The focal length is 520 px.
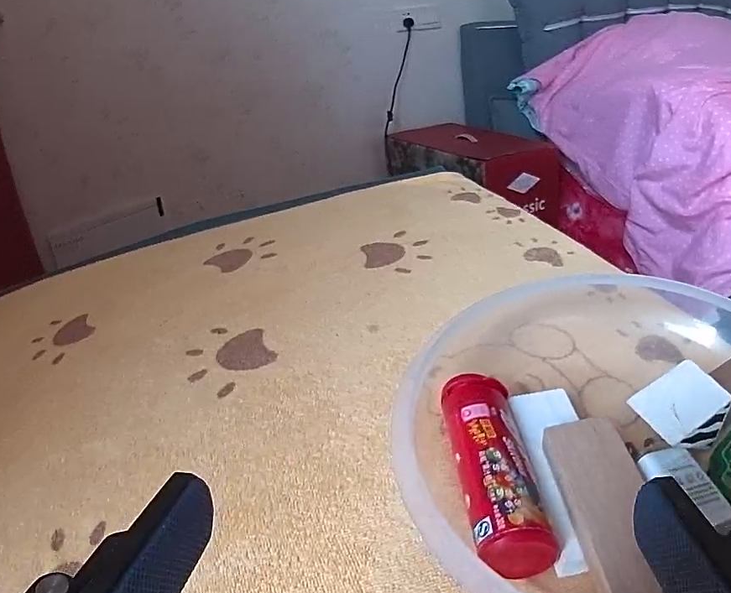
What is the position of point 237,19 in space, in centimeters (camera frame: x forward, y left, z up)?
(138.8, 40.9, 84.5)

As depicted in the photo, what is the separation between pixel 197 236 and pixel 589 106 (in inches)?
46.72

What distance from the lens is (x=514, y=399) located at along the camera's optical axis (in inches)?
8.98

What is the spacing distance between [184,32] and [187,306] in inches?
52.62

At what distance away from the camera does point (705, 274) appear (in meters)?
0.965

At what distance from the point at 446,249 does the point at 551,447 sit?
0.771ft

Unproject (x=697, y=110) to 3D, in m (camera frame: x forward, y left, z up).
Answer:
(0.928, -0.723, 0.433)

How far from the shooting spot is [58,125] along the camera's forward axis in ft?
4.327

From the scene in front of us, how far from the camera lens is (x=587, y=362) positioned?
26.7 cm

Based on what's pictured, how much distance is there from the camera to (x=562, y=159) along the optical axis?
4.527ft

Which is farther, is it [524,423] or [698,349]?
[698,349]

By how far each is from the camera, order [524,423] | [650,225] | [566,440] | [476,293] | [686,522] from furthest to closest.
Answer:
1. [650,225]
2. [476,293]
3. [524,423]
4. [566,440]
5. [686,522]

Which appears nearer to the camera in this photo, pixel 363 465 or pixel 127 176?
pixel 363 465

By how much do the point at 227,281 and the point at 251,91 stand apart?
1298 millimetres

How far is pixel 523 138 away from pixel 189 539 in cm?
153.5

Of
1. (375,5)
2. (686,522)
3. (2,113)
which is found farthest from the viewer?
(375,5)

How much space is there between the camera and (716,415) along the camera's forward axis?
0.173 meters

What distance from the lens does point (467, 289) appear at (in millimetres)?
347

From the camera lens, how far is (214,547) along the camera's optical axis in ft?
0.642

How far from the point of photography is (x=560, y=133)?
137.4cm

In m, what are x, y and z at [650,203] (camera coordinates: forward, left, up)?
(1.076, -0.664, 0.231)

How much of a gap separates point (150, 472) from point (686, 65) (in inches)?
56.21

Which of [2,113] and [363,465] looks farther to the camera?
[2,113]
